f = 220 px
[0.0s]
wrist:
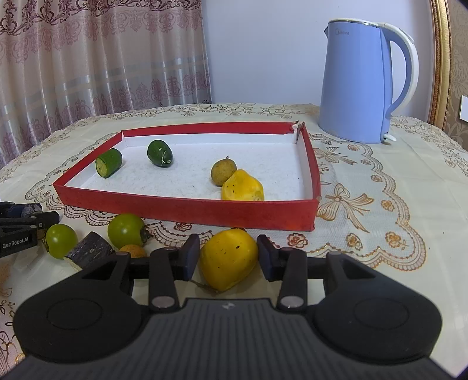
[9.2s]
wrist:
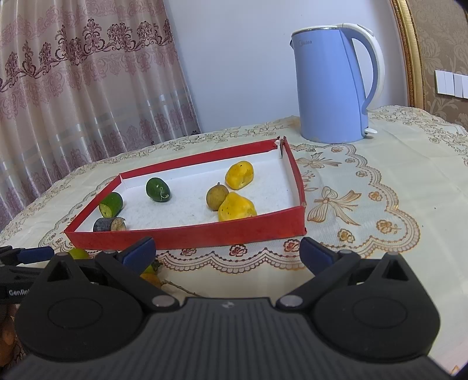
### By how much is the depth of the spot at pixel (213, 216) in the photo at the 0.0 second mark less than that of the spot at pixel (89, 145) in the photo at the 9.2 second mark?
0.751 meters

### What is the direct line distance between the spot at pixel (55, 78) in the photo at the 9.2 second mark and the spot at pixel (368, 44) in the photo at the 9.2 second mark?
1.198 meters

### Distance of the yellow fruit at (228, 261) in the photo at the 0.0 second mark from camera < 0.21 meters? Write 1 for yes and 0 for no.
1

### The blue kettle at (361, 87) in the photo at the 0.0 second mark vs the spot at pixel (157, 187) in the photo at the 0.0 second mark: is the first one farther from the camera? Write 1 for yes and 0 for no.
1

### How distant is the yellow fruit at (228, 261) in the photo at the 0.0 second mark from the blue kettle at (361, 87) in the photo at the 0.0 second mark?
0.362 meters

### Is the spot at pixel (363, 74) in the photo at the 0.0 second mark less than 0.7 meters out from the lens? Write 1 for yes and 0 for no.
1

